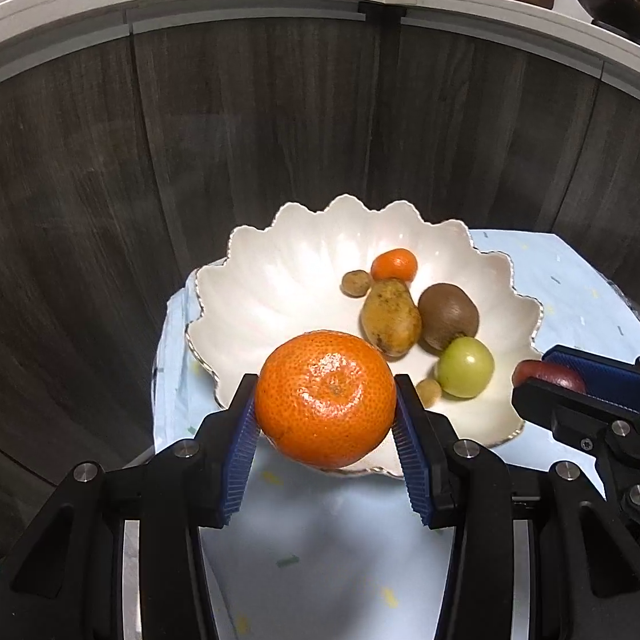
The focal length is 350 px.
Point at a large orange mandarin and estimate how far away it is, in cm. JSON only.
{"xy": [324, 403], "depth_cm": 9.3}
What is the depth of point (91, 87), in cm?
24.2
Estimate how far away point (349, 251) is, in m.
0.366
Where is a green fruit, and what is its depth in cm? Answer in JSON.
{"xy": [467, 362], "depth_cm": 24.2}
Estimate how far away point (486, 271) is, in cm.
31.5
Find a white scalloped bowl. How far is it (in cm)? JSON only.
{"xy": [273, 290], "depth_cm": 32.5}
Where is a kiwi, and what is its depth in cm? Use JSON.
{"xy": [448, 310], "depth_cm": 27.4}
